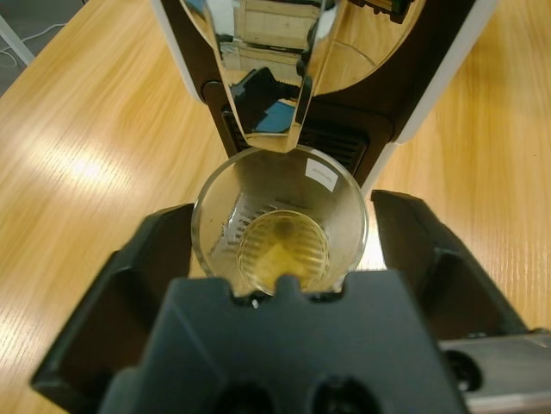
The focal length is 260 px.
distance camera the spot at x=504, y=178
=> Approx. 231 millimeters
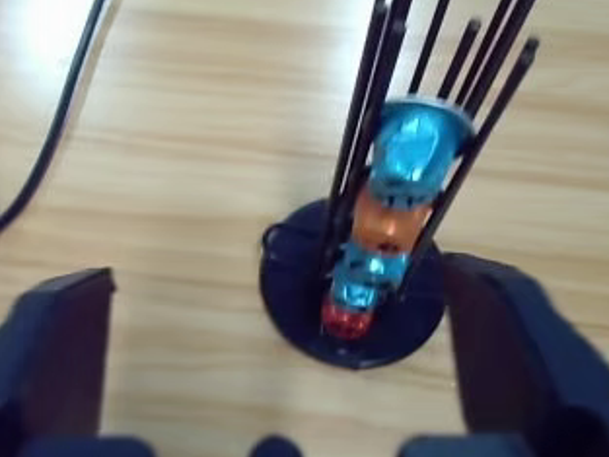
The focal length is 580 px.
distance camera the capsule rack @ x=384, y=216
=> Approx. 208 millimeters
